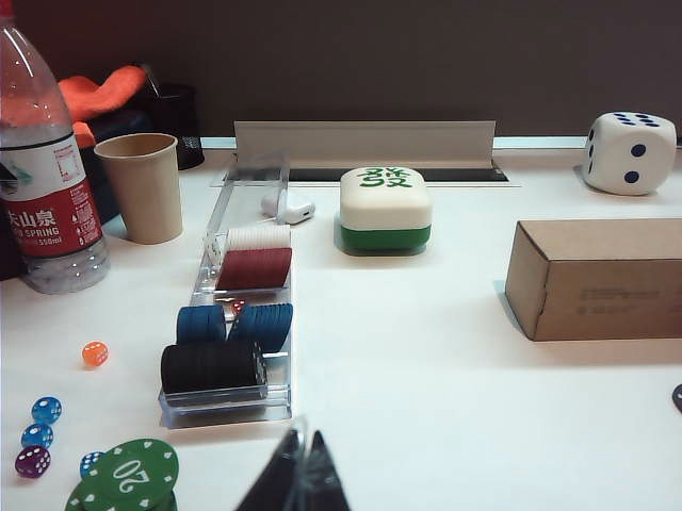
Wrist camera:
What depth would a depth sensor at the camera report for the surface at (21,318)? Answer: 37.9 cm
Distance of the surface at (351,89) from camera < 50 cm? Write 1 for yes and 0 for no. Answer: 0
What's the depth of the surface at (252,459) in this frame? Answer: 26.7 cm
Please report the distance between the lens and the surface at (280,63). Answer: 67.0 cm
